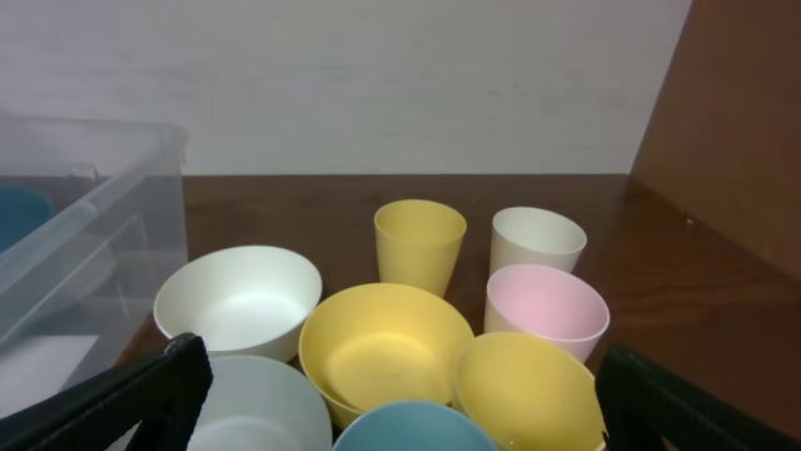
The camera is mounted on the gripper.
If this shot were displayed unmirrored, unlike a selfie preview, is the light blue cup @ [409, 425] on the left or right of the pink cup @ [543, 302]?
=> left
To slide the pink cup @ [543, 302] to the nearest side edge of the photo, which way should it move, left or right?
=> right
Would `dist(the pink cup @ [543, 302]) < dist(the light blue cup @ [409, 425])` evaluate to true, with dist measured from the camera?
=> no
